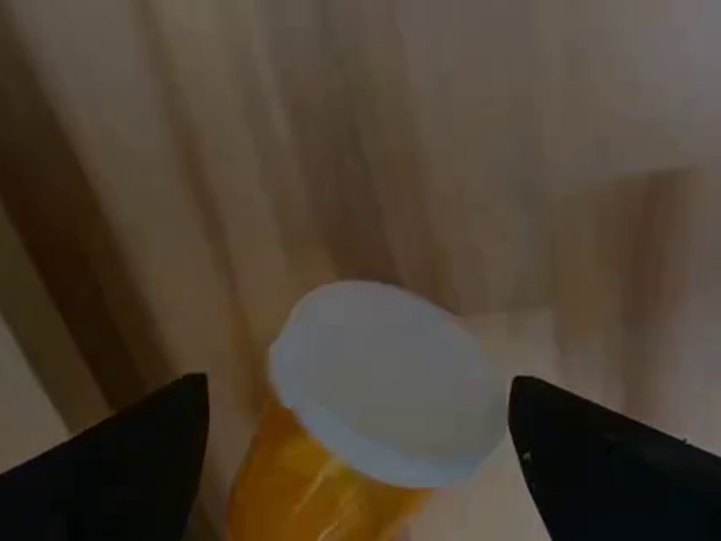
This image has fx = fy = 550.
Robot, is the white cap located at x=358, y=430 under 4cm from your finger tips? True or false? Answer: True
